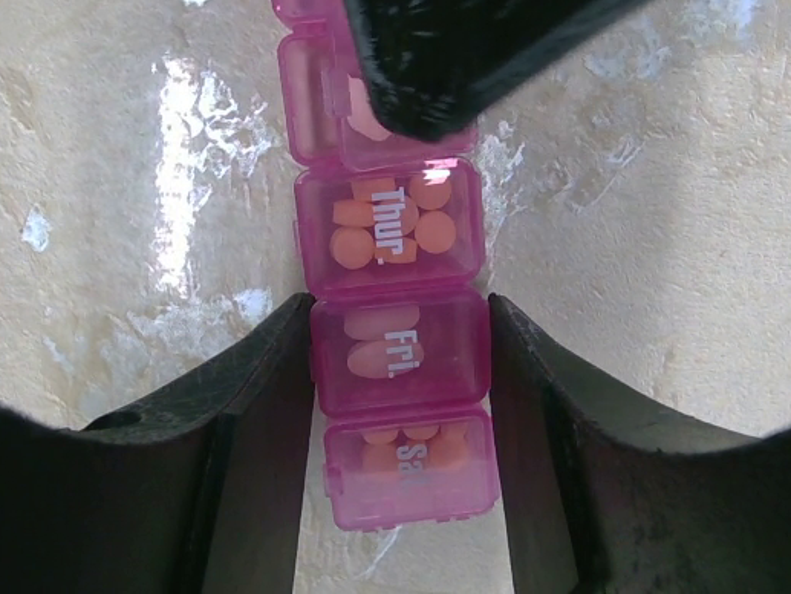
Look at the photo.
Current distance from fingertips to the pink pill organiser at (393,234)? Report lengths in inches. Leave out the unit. 1.0
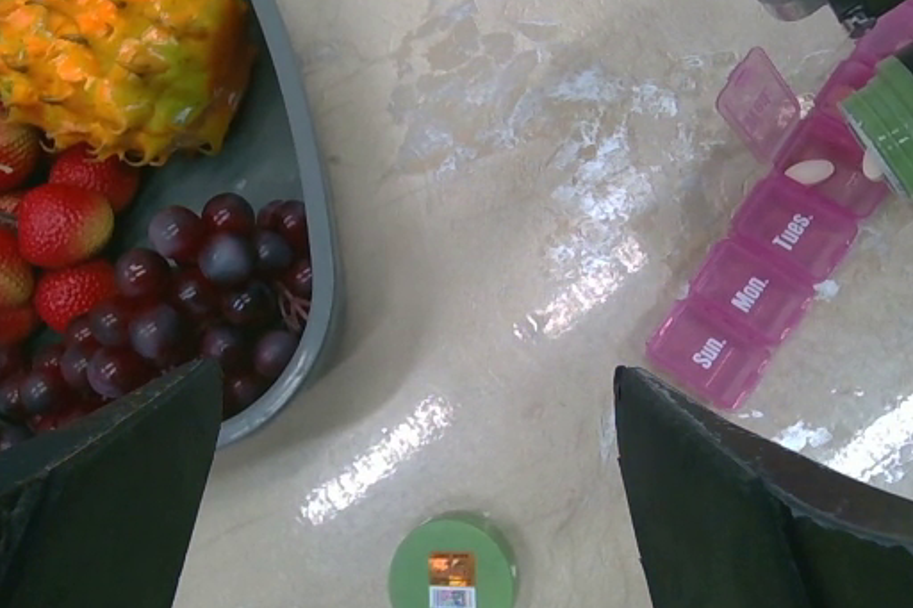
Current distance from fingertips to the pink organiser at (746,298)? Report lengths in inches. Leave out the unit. 6.3
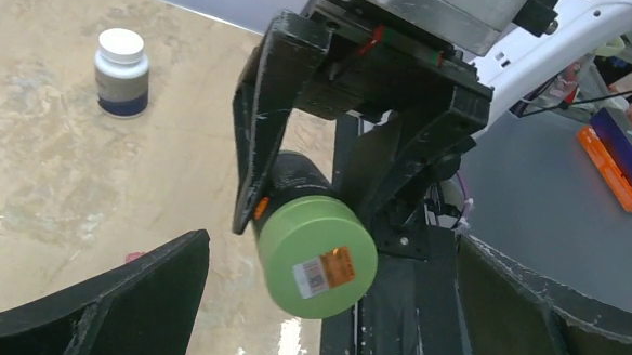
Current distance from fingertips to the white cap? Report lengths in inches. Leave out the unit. 14.6
